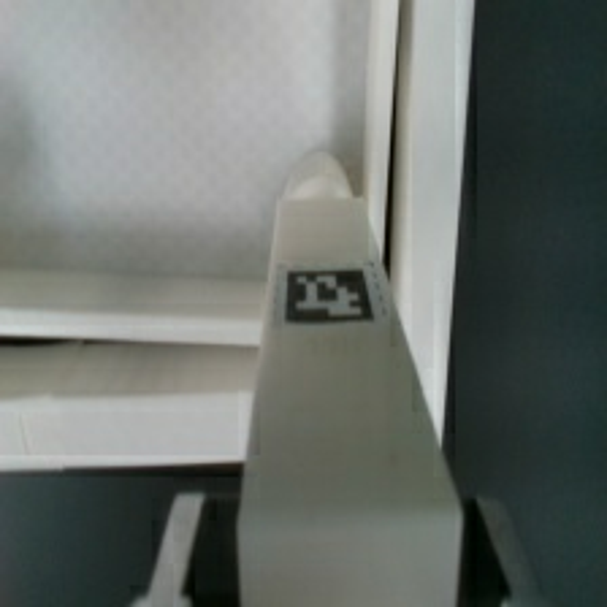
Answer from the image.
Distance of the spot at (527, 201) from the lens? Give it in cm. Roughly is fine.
20 cm
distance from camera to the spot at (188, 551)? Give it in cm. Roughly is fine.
8 cm
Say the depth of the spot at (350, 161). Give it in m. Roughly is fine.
0.19 m
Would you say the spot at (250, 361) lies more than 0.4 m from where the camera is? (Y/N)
N
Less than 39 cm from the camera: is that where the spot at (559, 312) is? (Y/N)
Y
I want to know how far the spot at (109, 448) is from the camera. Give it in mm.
194 mm
